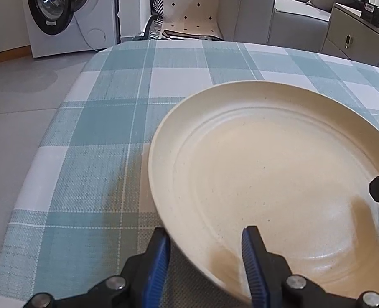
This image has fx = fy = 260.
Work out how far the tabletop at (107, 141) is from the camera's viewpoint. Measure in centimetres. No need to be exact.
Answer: approximately 23 cm
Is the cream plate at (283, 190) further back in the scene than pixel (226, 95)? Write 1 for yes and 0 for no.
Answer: 0
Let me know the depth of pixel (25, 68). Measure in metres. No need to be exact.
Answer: approximately 1.36 m
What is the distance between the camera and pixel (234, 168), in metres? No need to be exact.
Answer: approximately 0.18 m
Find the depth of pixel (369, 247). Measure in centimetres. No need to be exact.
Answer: approximately 13 cm
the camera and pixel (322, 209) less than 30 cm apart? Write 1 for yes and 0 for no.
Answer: 1
